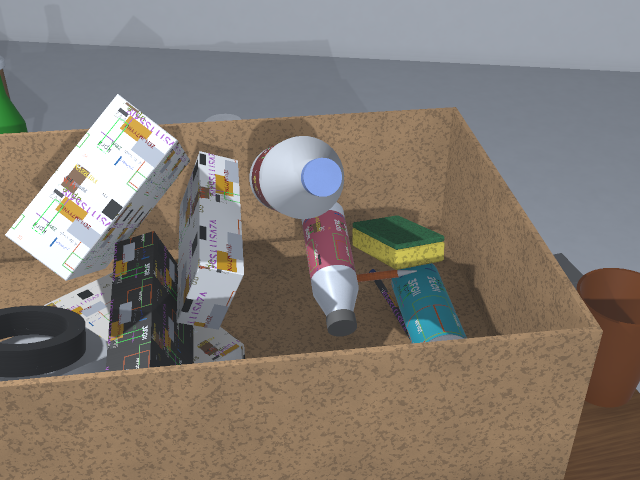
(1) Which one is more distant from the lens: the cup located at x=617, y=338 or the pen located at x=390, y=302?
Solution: the pen
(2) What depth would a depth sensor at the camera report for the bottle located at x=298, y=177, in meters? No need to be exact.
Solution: Somewhere near 0.63 m.
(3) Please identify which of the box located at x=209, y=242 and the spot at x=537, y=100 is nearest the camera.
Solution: Going with the box located at x=209, y=242.
